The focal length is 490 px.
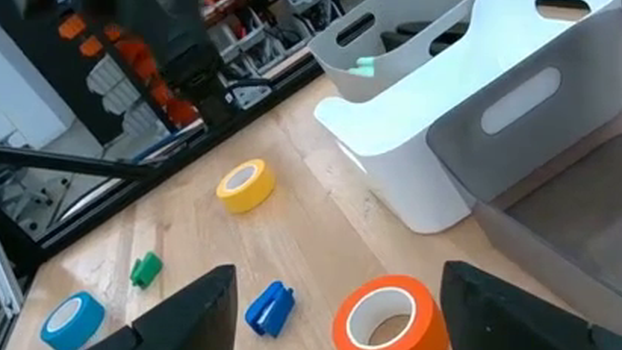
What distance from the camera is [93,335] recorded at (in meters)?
0.478

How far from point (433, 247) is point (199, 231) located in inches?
11.54

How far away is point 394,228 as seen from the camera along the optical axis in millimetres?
374

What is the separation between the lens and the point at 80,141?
13.757ft

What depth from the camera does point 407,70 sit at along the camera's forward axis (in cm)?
43.9

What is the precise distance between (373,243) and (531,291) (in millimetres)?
126

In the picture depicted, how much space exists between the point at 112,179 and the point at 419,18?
1.685 feet

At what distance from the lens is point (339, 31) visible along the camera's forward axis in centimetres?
59.4

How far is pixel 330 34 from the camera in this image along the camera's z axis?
0.590 meters

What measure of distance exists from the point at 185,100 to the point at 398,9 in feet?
1.038

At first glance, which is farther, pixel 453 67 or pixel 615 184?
pixel 453 67

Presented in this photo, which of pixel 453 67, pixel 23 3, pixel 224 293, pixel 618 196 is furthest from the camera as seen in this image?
pixel 453 67

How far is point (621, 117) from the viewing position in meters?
0.322

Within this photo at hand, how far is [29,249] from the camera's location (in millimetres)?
709

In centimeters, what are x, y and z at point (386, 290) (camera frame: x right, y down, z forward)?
(4.5, 6.9, 29.1)

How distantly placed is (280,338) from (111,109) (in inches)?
108.44

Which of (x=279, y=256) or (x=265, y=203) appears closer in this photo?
(x=279, y=256)

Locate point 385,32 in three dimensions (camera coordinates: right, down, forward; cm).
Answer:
(8.8, -17.1, 60.3)

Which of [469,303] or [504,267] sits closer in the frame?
[469,303]

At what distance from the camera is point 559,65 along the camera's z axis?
30.8 centimetres

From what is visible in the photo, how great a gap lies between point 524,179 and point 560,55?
79mm

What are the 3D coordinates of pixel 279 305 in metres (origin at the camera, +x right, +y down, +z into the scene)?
(-0.024, 0.094, 0.350)

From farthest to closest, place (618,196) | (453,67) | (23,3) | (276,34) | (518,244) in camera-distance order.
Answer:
(276,34) > (453,67) > (23,3) > (618,196) > (518,244)
